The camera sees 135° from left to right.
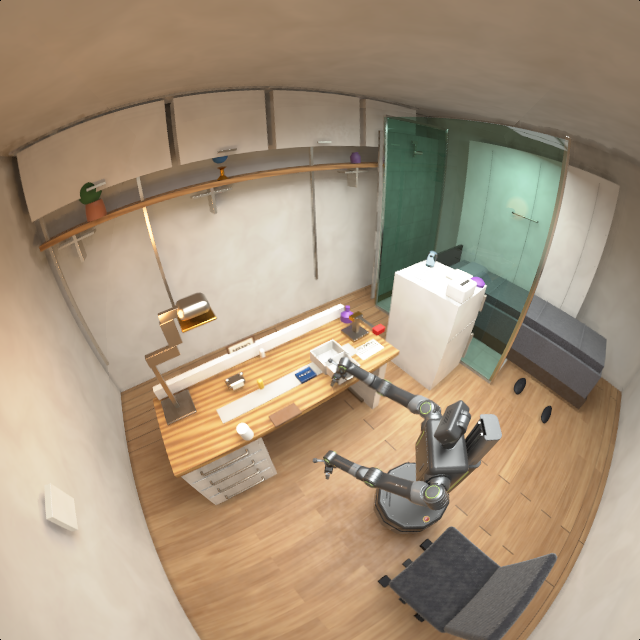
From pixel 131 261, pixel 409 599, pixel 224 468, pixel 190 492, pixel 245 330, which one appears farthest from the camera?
pixel 245 330

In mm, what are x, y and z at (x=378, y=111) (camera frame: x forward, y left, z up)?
(2349, -648, 2308)

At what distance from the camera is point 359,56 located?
1031mm

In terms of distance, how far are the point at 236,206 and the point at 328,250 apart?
136.4cm

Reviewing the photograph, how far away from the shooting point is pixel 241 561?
4.293ft

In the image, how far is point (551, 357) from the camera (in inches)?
85.56

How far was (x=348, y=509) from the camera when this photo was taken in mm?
1655

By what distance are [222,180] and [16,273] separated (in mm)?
1763

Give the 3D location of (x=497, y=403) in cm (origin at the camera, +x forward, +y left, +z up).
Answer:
(228.7, -181.8, -85.5)

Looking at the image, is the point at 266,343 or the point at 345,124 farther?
the point at 345,124

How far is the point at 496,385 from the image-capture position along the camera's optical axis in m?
2.473

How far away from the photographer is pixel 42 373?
41.70 inches

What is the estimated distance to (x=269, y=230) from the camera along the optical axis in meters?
2.783

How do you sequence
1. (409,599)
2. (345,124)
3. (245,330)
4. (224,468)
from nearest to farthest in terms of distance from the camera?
1. (409,599)
2. (224,468)
3. (345,124)
4. (245,330)

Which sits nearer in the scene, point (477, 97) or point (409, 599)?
point (409, 599)

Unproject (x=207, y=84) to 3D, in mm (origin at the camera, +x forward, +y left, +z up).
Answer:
(1311, 805, 1685)

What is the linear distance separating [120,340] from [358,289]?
3.296 metres

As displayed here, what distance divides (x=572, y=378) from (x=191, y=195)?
4262mm

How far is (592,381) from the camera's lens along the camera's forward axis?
1.759 meters

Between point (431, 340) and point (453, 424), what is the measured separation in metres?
1.480

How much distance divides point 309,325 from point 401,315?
939 millimetres

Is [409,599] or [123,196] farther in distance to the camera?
[123,196]

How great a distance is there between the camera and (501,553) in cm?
114.9
